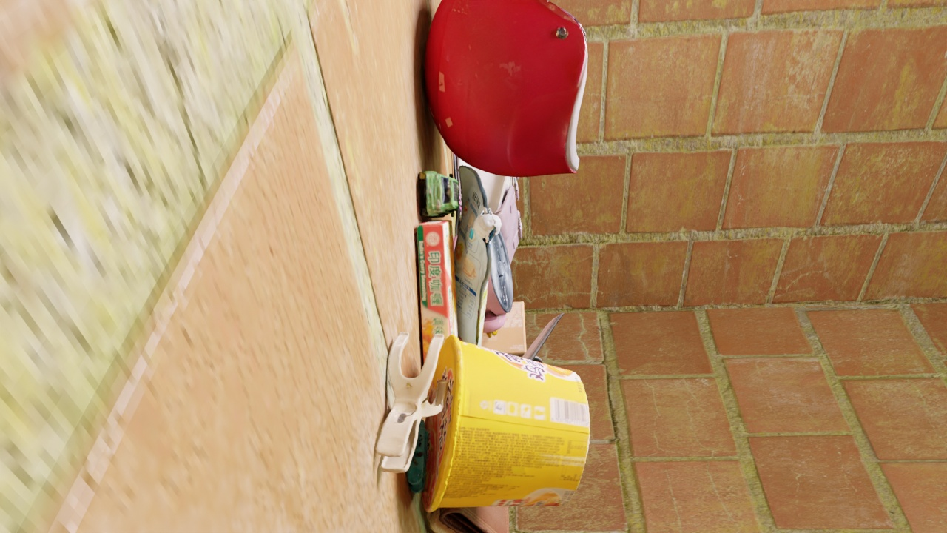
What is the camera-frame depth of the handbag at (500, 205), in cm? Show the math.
Opposite edges: (453, 155), (513, 256)
Actual span parallel to the image plane ~ 18.5 cm
Span in the image = sqrt((513 - 453)**2 + (256 - 155)**2) = 117 px
Focal length ~ 680 px
Distance = focal length * actual span / span in the image = 680 * 18.5 / 117 = 107.5 cm
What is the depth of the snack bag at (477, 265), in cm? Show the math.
Opposite edges: (467, 165), (478, 345)
Actual span parallel to the image plane ~ 18.2 cm
Span in the image = sqrt((478 - 467)**2 + (345 - 165)**2) = 180 px
Distance = focal length * actual span / span in the image = 680 * 18.2 / 180 = 68.8 cm
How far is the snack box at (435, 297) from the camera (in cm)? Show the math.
Opposite edges: (419, 225), (425, 357)
Actual span parallel to the image plane ~ 12.4 cm
Span in the image = sqrt((425 - 419)**2 + (357 - 225)**2) = 132 px
Distance = focal length * actual span / span in the image = 680 * 12.4 / 132 = 63.9 cm
